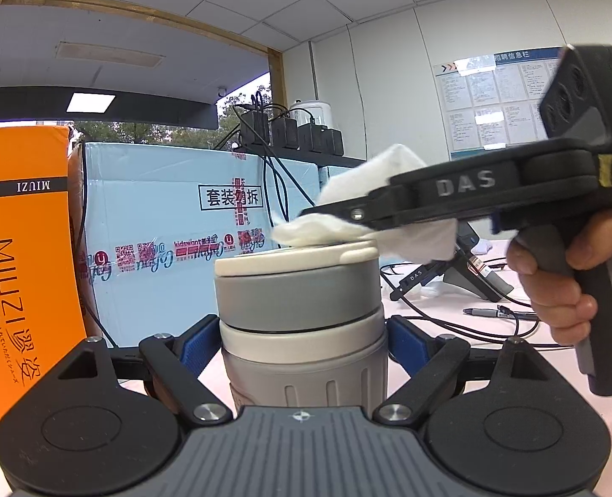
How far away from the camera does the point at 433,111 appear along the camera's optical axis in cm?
216.5

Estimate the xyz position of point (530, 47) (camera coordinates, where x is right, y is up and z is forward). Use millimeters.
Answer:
(1706, 1513, 1555)

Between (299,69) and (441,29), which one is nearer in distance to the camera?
(441,29)

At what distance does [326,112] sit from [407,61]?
2.801 ft

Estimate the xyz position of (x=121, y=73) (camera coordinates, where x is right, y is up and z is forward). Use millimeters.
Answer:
(-2014, 1915, 2630)

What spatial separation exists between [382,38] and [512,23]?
117.8 cm

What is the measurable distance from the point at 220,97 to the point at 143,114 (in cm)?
105.3

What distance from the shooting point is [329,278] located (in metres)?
0.111

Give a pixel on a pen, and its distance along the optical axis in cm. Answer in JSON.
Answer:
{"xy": [499, 314], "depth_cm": 38.2}

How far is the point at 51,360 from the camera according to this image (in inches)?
8.92

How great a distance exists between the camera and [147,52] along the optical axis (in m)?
2.390

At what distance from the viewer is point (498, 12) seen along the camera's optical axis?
1.623m

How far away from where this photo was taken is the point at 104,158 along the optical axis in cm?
29.9

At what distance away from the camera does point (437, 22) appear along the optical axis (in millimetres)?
1962

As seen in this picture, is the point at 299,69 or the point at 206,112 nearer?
the point at 299,69

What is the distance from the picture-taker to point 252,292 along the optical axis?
11.3cm

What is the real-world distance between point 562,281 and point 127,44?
332.0 cm

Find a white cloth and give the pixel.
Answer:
[375,172]

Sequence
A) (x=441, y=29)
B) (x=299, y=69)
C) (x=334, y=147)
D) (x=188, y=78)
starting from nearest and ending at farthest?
(x=334, y=147) < (x=441, y=29) < (x=299, y=69) < (x=188, y=78)
